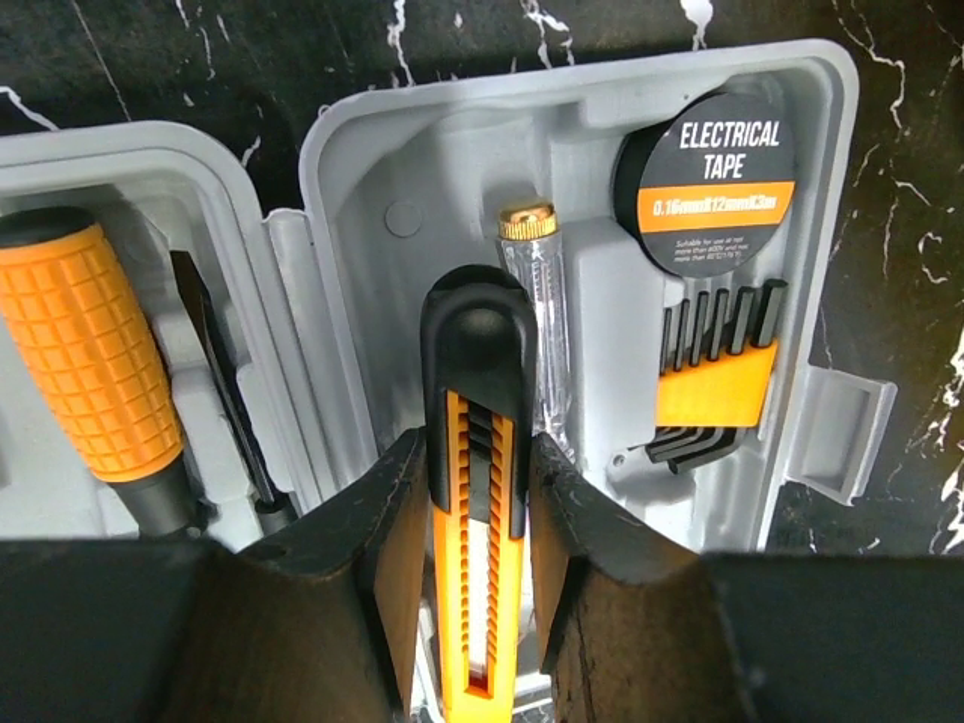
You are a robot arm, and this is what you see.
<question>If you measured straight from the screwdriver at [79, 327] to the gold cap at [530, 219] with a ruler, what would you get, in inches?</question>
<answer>Estimated: 3.7 in.</answer>
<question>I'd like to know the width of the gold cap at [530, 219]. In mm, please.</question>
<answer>It measures about 13 mm.</answer>
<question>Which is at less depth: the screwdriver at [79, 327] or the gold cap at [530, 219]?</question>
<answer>The screwdriver sits closer.</answer>
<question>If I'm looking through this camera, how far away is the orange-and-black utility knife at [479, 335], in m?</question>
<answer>0.121 m or so.</answer>
